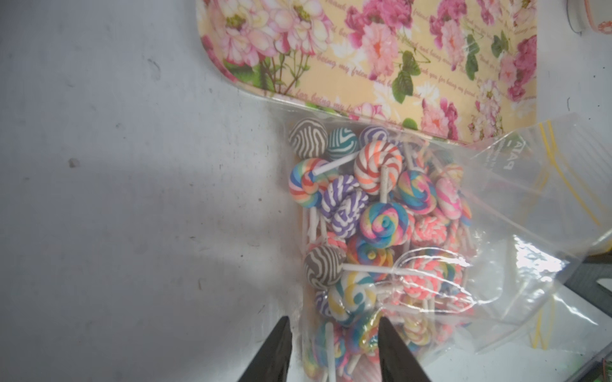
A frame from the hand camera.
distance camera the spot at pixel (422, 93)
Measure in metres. Around 0.167 m
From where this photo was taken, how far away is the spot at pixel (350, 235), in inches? Around 4.5 in
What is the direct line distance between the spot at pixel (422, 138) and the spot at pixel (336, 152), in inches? Around 3.2 in
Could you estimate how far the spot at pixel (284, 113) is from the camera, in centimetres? Around 12.6 cm
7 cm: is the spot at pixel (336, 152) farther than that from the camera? Yes
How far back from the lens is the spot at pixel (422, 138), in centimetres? Around 15.9 cm
